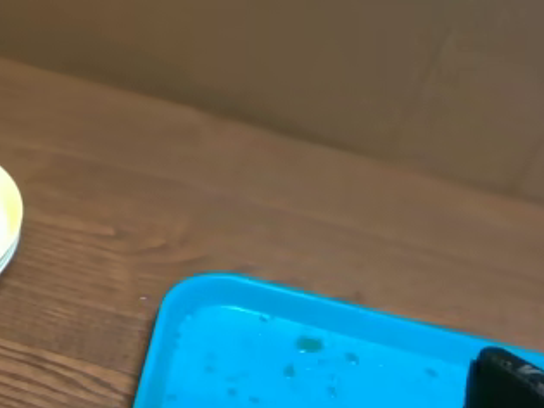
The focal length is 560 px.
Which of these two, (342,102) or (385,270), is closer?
(385,270)

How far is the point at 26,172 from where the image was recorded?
42.0 cm

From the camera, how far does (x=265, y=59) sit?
0.586 metres

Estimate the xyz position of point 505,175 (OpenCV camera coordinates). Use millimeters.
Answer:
(250, -32, 647)

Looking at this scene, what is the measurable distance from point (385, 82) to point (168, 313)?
1.222 feet

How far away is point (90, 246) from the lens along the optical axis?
37.1cm

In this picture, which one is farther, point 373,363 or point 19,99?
point 19,99

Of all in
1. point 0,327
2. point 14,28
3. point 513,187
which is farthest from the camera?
point 513,187

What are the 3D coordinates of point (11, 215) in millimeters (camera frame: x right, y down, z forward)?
(-162, 7, 330)

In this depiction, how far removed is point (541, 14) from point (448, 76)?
96 mm

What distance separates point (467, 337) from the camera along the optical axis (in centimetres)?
39.1

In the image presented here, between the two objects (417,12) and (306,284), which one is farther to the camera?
(417,12)

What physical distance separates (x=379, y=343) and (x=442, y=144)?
0.317 metres

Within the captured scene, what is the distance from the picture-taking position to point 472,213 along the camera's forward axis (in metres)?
0.590

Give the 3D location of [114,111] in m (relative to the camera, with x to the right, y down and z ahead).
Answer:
(-0.160, -0.094, 0.553)

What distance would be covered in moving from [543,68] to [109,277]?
18.41 inches

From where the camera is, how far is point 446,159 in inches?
25.14

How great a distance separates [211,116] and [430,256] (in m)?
0.269

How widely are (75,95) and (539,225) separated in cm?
49.5

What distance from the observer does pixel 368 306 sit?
1.352 ft

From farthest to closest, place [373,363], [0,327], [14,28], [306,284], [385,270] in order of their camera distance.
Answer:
1. [14,28]
2. [385,270]
3. [306,284]
4. [373,363]
5. [0,327]

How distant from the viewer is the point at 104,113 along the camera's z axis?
0.543m

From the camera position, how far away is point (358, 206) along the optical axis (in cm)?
53.3
